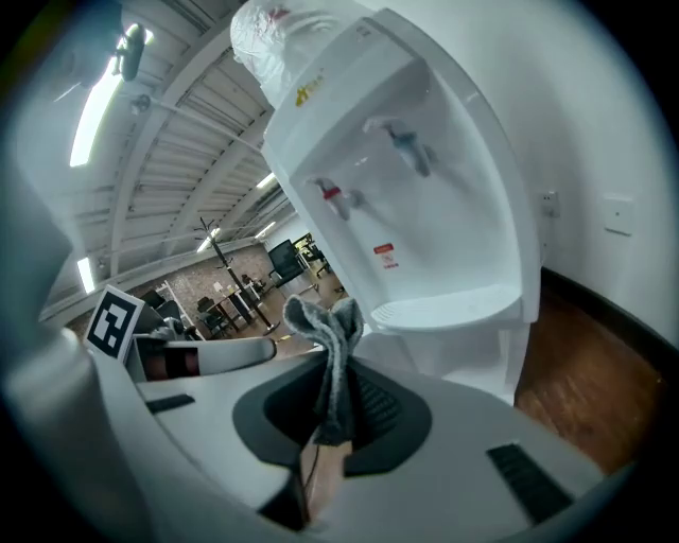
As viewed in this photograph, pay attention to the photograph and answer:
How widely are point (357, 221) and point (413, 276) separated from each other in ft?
0.411

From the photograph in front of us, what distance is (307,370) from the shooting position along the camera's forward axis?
7.9 cm

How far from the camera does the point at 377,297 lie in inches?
11.22

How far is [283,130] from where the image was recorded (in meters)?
0.180

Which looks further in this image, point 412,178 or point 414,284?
point 414,284

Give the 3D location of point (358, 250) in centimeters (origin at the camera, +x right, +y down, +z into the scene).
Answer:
(2.8, -3.3, 26.2)

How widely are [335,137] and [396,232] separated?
0.153 m

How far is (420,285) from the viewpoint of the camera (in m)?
0.241

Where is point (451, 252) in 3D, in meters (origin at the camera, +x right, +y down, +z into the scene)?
(0.151, -0.025, 0.193)

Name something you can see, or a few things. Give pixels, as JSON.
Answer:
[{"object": "grey cloth", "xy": [329, 350]}]

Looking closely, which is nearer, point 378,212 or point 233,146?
point 378,212

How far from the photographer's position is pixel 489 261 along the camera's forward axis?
0.530 feet

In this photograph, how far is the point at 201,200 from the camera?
224.3 cm

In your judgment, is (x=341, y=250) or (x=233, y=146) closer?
(x=341, y=250)

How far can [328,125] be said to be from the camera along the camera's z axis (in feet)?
0.496

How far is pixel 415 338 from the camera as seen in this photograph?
322 millimetres

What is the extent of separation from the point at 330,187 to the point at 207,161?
10.790ft

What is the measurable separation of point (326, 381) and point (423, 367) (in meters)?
0.396
